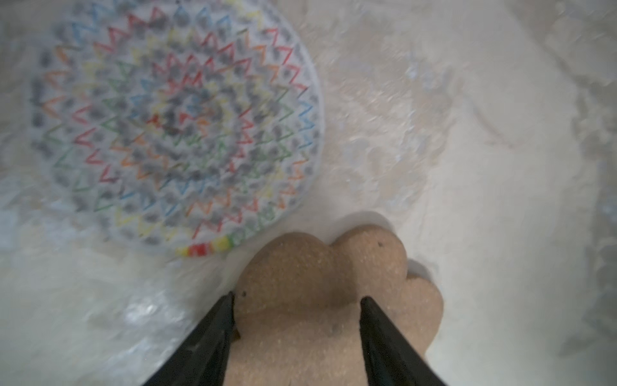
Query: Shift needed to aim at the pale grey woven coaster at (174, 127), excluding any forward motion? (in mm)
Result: left 46 millimeters, up 69 millimeters
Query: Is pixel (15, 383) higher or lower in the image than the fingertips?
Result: lower
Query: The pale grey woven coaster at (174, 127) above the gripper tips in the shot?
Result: yes
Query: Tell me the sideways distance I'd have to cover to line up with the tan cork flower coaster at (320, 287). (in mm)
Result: right 12 millimeters
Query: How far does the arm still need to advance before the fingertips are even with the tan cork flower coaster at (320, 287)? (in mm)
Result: 7 millimeters
